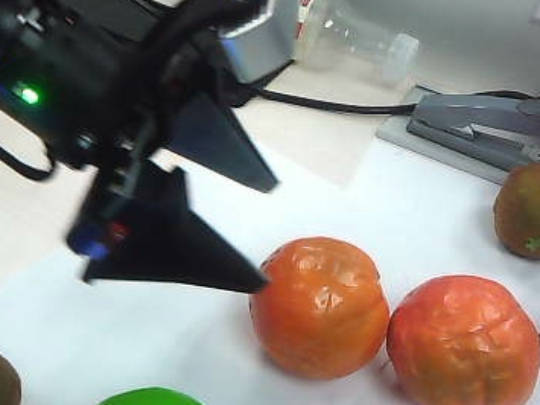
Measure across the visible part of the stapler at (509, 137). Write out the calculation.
Actual span ≈ 6.4 cm
Edge pixels: (493, 180), (524, 99)
Span in the image = √((524 − 493)² + (180 − 99)²) = 87 px
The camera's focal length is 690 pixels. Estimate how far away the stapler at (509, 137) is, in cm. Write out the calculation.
Distance = focal length × actual span ÷ span in the image = 690 × 6.4 ÷ 87 = 50.8 cm
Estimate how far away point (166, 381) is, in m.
0.390
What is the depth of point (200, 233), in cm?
30.4
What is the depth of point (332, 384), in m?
0.393
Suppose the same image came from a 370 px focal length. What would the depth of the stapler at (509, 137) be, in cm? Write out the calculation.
Distance = focal length × actual span ÷ span in the image = 370 × 6.4 ÷ 87 = 27.2 cm
